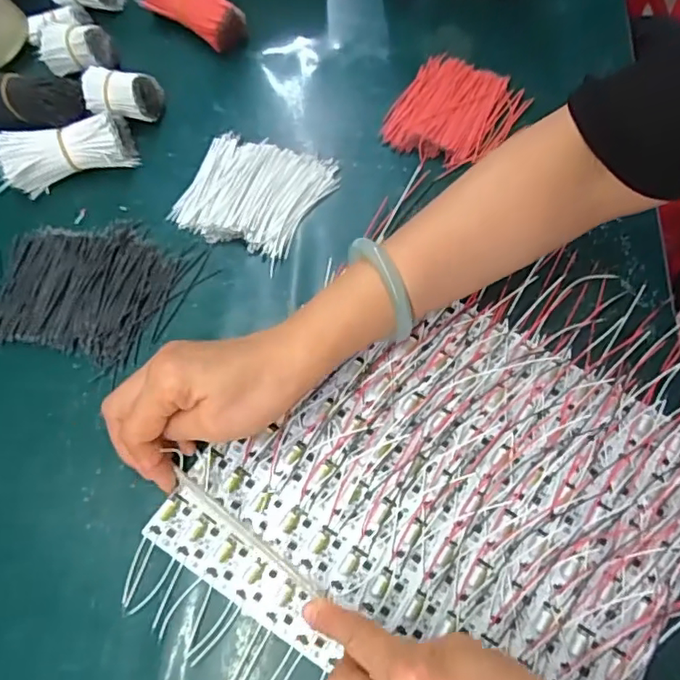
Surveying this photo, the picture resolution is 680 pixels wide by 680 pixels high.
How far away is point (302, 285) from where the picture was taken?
419 millimetres

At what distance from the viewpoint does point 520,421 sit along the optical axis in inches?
13.96

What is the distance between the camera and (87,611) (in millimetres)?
335

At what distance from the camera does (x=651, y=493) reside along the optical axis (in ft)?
1.08

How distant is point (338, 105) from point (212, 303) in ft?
0.65

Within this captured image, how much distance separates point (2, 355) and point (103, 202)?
0.13 meters

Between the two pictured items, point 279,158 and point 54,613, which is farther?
point 279,158

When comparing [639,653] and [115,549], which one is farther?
[115,549]

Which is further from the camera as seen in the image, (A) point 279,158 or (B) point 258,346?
(A) point 279,158

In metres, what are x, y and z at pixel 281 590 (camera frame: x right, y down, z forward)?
(-0.033, 0.148, 0.327)

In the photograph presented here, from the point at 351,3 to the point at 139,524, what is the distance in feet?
1.55

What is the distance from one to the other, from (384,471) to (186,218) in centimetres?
24.2

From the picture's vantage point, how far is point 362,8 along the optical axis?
1.734 feet

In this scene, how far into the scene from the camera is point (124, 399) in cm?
34.1

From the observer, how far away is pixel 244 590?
1.098 ft

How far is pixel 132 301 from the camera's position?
41.6 cm

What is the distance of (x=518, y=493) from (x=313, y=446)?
13.4cm

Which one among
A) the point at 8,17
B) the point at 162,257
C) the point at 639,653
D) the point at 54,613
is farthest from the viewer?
the point at 8,17

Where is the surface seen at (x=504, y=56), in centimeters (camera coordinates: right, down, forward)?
(15.4, -26.1, 52.9)

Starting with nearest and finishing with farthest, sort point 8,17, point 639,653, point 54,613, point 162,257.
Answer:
1. point 639,653
2. point 54,613
3. point 162,257
4. point 8,17

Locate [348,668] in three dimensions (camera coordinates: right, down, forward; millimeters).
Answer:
(5, 170, 281)

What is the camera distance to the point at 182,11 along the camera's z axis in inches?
19.74

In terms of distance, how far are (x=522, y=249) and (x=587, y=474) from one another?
147 millimetres
